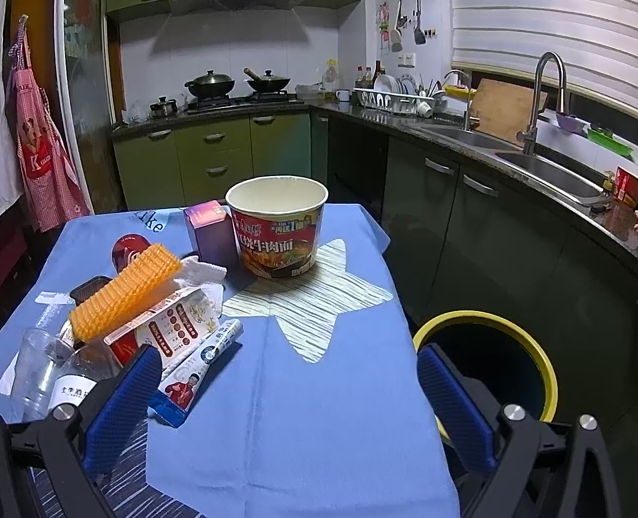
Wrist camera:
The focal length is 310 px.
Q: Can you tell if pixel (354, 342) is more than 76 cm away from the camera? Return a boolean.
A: False
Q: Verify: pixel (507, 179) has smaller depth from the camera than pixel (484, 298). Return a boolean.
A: True
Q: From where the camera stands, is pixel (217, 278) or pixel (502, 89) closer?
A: Pixel (217, 278)
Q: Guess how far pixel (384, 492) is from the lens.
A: 18.5 cm
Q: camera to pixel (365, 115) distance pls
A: 133.4 cm
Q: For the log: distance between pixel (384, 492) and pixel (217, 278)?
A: 30.6 cm
